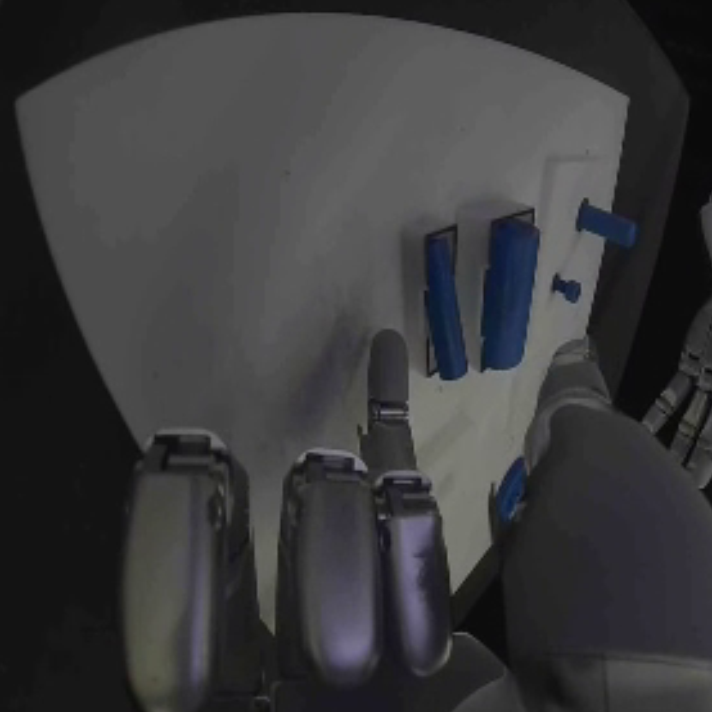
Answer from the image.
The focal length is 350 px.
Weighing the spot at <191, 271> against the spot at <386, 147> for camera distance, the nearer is the spot at <191, 271>.
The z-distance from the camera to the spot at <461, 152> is 15 centimeters.
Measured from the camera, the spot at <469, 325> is 17 centimeters away.
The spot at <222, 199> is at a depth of 10 centimeters.
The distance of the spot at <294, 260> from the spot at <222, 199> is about 3 centimeters.
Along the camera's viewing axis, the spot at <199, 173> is 9 centimeters out.
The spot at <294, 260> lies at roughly 12 centimeters from the camera.
